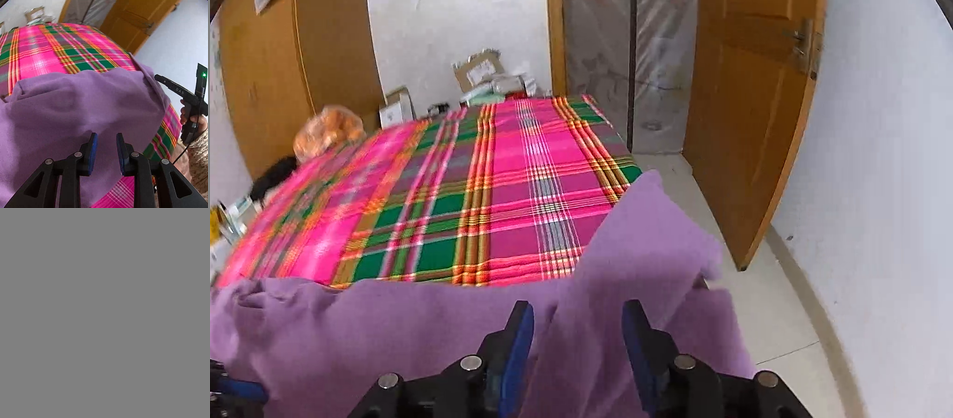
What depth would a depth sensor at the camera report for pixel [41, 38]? In this image, the depth of pixel [41, 38] is roughly 229 mm.
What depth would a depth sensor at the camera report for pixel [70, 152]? In this image, the depth of pixel [70, 152] is roughly 103 mm.
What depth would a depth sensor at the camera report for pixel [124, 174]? In this image, the depth of pixel [124, 174] is roughly 61 mm.
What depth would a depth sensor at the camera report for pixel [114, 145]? In this image, the depth of pixel [114, 145] is roughly 132 mm.
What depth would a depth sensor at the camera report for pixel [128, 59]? In this image, the depth of pixel [128, 59] is roughly 368 mm.
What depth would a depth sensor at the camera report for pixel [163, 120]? In this image, the depth of pixel [163, 120] is roughly 242 mm.
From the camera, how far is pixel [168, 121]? From the viewpoint of this photo, pixel [168, 121] is 252 mm away.
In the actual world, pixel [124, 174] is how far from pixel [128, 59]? The real-world distance between pixel [124, 174] and pixel [128, 59] is approximately 399 mm.
